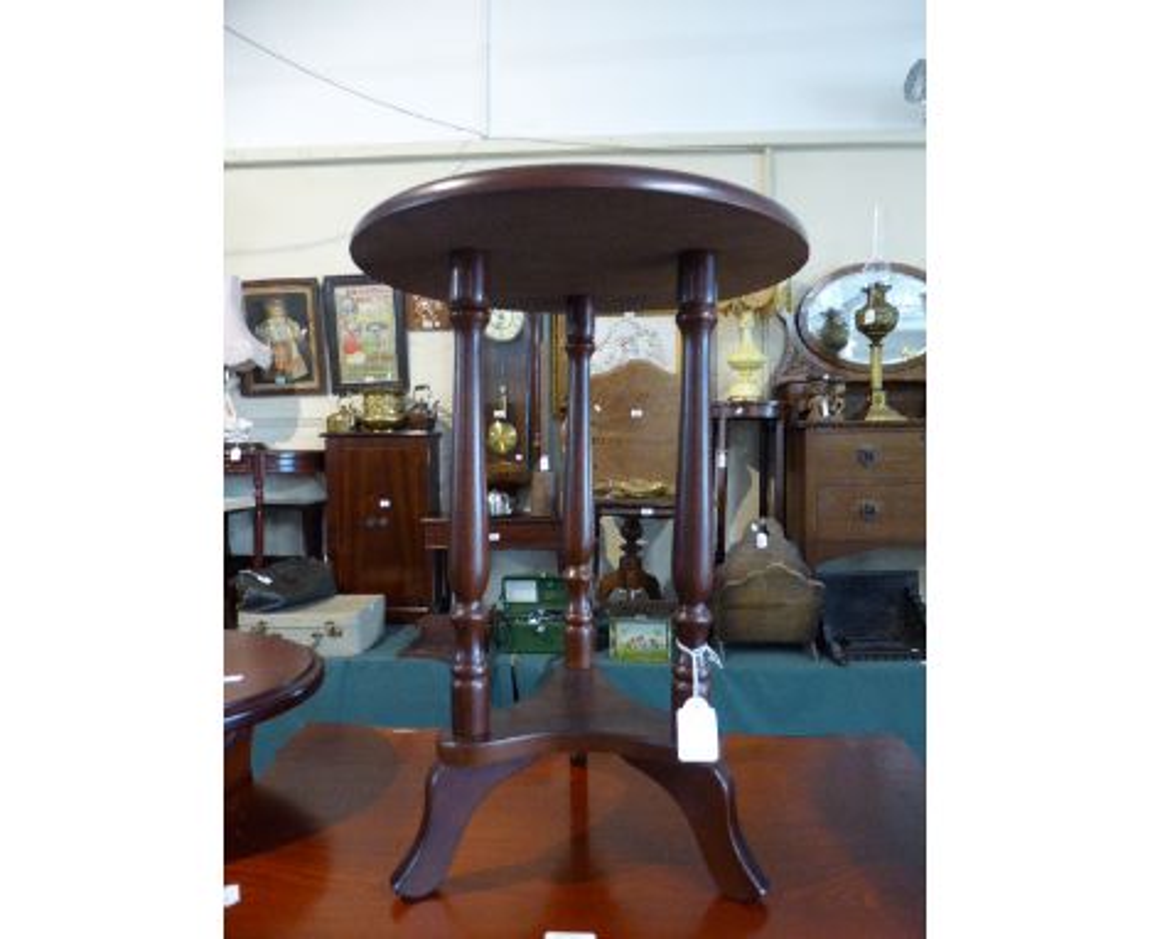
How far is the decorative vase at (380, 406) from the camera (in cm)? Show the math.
Edge pixels: (359, 416), (406, 416)
Real size ~ 16.4 cm
Size in pixels = 406 - 359 = 47 px
Focal length ~ 730 px
Depth = focal length * real size / size in pixels = 730 * 16.4 / 47 = 254.7 cm
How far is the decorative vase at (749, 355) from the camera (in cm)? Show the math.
Edge pixels: (746, 310), (746, 401)
Real size ~ 31.1 cm
Size in pixels = 401 - 310 = 91 px
Depth = focal length * real size / size in pixels = 730 * 31.1 / 91 = 249.5 cm
